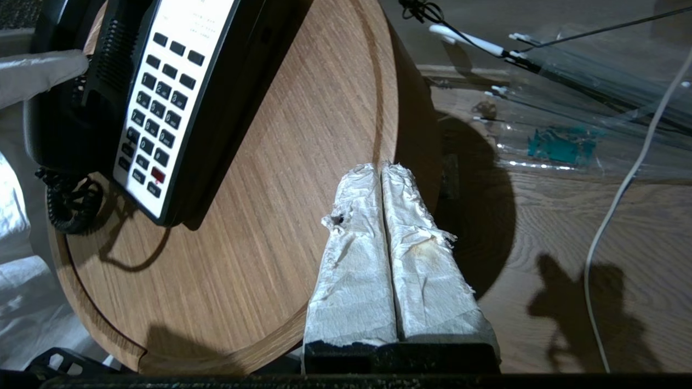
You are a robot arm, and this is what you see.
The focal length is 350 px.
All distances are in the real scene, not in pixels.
The Euclidean distance from the spot at pixel (33,138) to the spot at pixel (578,68) measures 26 inches.
Of the wood floor located at (544,233) and the spot at pixel (422,260), the one farther from the camera is the wood floor located at (544,233).
From where the picture was taken, the spot at pixel (395,225) is about 4 inches away.
The spot at pixel (660,284) and the wood floor located at (544,233) sit about 8 inches from each other.
From where the picture was taken, the spot at pixel (509,305) is about 28 inches away.
Between the spot at pixel (33,138) and the spot at pixel (660,284), the one that comes first in depth is the spot at pixel (33,138).
Between the spot at pixel (422,260) and the spot at pixel (509,305), the distance is 29 inches.
